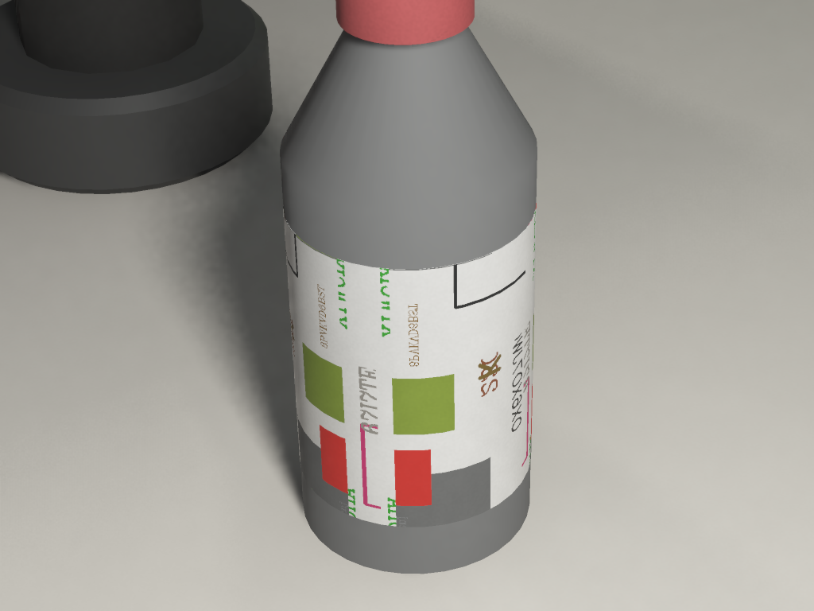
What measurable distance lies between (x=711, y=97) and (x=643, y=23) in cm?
6.4

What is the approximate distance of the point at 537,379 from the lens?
516 mm

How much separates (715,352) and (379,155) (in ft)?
0.55

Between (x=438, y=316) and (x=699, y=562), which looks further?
(x=699, y=562)

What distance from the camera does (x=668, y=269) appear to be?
0.56 metres

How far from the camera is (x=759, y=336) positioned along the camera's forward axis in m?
0.53

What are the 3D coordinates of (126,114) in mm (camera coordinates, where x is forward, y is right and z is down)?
(587, -89, -61)

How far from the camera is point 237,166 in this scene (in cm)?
62.1

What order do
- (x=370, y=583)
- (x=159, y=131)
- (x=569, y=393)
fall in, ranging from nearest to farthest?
(x=370, y=583) → (x=569, y=393) → (x=159, y=131)

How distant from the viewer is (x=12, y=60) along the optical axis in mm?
612

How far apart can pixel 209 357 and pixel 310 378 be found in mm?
101

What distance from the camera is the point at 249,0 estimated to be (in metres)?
0.73

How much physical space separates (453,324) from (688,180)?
21.7 centimetres

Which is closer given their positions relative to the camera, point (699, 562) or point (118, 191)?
point (699, 562)

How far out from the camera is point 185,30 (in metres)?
0.61

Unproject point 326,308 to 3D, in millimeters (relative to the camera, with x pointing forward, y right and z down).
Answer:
(416, -18, 1)

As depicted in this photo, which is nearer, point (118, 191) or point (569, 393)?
point (569, 393)

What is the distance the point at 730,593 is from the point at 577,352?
0.10m

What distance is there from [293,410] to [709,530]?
0.12 metres

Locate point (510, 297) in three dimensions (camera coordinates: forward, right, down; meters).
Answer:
(0.418, 0.024, -0.002)

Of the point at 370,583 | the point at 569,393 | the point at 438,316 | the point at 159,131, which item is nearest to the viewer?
the point at 438,316

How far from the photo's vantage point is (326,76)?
0.40 meters

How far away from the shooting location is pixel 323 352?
424 mm
